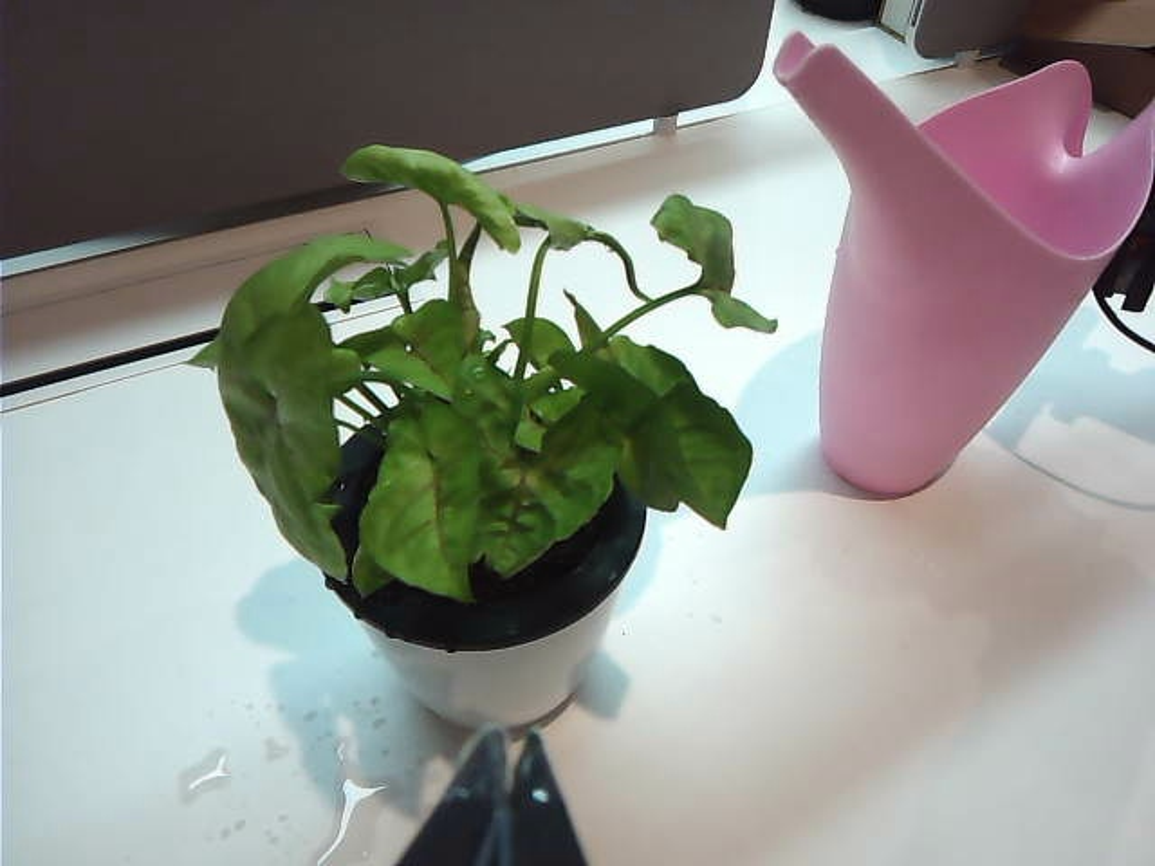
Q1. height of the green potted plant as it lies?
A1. approximately 0.274 m

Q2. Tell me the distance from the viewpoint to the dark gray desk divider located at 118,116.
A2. approximately 0.567 m

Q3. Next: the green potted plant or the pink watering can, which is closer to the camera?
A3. the green potted plant

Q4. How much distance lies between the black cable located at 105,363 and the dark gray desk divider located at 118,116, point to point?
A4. approximately 0.171 m

